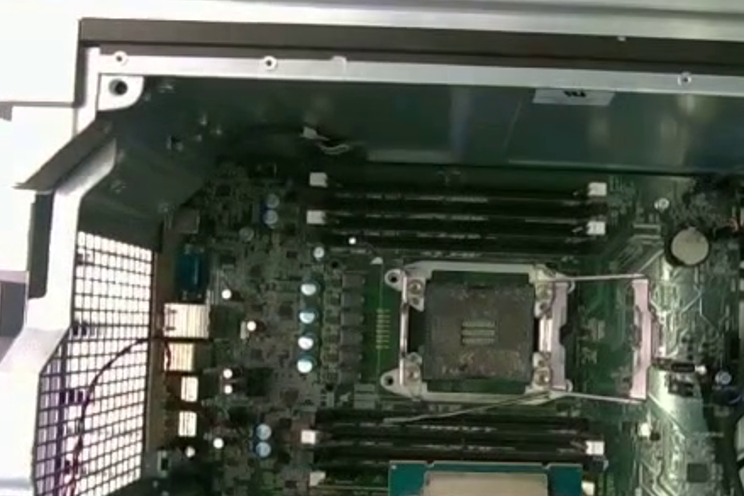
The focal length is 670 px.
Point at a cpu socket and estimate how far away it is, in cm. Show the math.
Pixel: (478, 325)
Edges: (399, 330), (560, 335)
Size in pixels = √((560 - 399)² + (335 - 330)²) = 161 px
Physical size ≈ 8.6 cm
Depth = focal length × physical size / size in pixels = 670 × 8.6 / 161 = 35.8 cm
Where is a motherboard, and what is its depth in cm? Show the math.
Pixel: (400, 314)
Edges: (166, 382), (710, 395)
Size in pixels = √((710 - 166)² + (395 - 382)²) = 544 px
Physical size ≈ 29.0 cm
Depth = focal length × physical size / size in pixels = 670 × 29.0 / 544 = 35.7 cm
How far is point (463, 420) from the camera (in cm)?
36.0
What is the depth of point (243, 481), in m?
0.362
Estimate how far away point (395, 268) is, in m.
0.368
